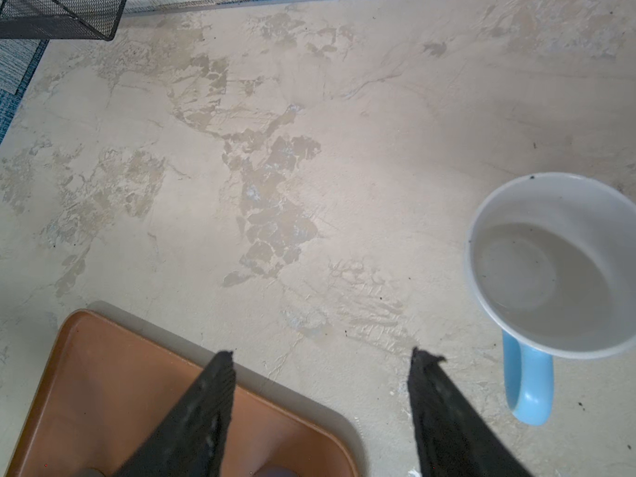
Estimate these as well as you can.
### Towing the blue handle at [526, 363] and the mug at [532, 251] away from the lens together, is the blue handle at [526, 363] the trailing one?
yes

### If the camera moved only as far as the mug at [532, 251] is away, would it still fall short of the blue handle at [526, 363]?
no

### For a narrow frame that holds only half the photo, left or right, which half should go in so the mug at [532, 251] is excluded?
left

